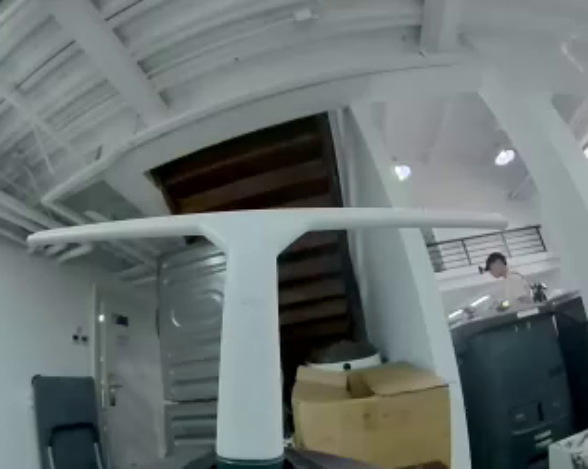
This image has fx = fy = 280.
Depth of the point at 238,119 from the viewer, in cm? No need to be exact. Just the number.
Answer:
165
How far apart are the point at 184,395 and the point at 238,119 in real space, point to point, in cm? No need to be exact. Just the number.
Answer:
156
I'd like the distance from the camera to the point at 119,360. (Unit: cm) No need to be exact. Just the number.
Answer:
237
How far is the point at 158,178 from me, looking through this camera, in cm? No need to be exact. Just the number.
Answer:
194
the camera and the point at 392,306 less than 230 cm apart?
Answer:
yes
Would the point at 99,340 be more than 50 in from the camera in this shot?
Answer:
yes
